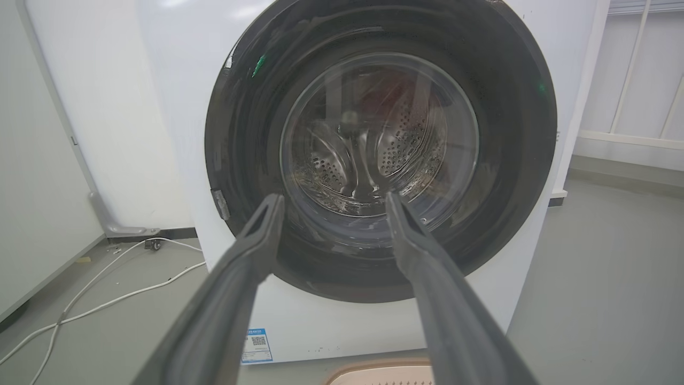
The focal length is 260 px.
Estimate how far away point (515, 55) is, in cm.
31.6
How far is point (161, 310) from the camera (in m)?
0.779
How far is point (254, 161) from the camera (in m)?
0.374
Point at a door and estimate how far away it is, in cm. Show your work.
Location: (513, 161)
Edge pixels: (205, 151), (554, 151)
Apparent size = 554 - 205 = 349 px
Real size ≈ 48.5 cm
Depth = focal length × real size / apparent size = 260 × 48.5 / 349 = 36.1 cm
